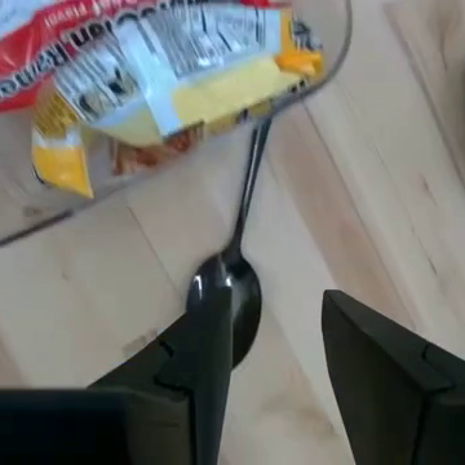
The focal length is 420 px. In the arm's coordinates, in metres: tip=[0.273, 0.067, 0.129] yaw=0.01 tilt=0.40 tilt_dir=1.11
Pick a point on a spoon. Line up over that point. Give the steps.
Spoon: at (224, 271)
Going straight down, the gripper lands at: (213, 265)
Gap right in the picture: about 0.006 m
Gap up in the picture: about -0.003 m
Picture right, in the arm's axes = (cos(yaw), sin(yaw)) = (cos(0.01), sin(0.01)) = (1.000, 0.010)
Picture up, in the arm's axes = (-sin(yaw), cos(yaw)) = (-0.010, 1.000)
Move = gap right * picture right + gap up * picture up = 0.006 * (1.000, 0.010) + (-0.003) * (-0.010, 1.000) = (0.006, -0.003) m
Goal = tip + move = (0.273, 0.067) + (0.006, -0.003) = (0.279, 0.064) m
Length of the move = sqrt(0.006^2 + (-0.003)^2) = 0.007 m
Lined up before the move (within 0.02 m)? 0.007 < 0.02, so yes
